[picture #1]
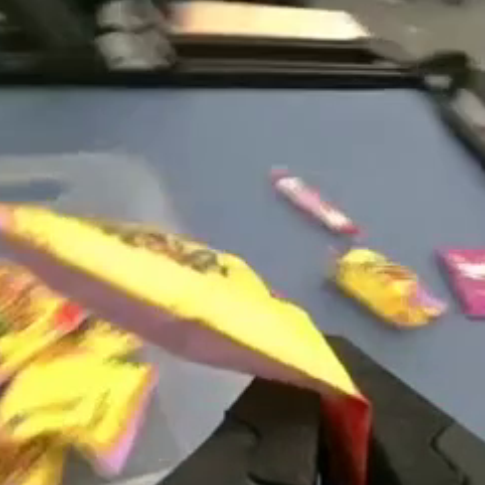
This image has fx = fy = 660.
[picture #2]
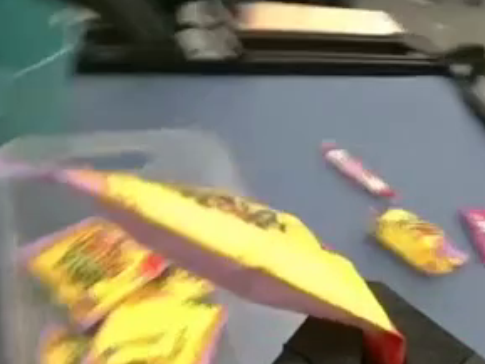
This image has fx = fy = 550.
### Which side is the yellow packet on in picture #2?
Right

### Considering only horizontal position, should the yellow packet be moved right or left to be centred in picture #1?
Left

